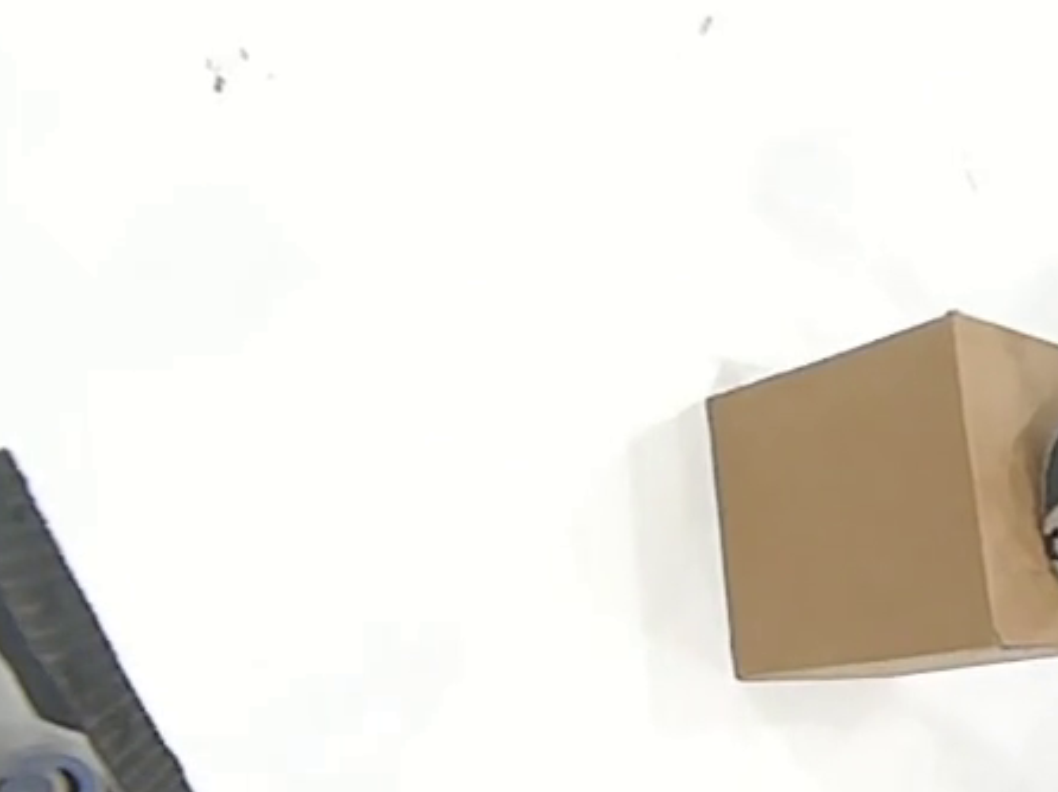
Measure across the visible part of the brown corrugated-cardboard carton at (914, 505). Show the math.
Actual size ~ 8.2 cm
Opposite edges: (893, 337), (935, 667)
Size in the image = sqrt((935 - 893)**2 + (667 - 337)**2) = 333 px
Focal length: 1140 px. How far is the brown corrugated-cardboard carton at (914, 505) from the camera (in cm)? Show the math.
Distance = focal length * actual size / size in the image = 1140 * 8.2 / 333 = 28.1 cm
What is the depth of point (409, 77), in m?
0.271
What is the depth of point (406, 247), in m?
0.261
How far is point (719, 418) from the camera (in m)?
0.320
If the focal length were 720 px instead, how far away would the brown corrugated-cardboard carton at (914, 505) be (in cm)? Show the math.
Distance = focal length * actual size / size in the image = 720 * 8.2 / 333 = 17.7 cm
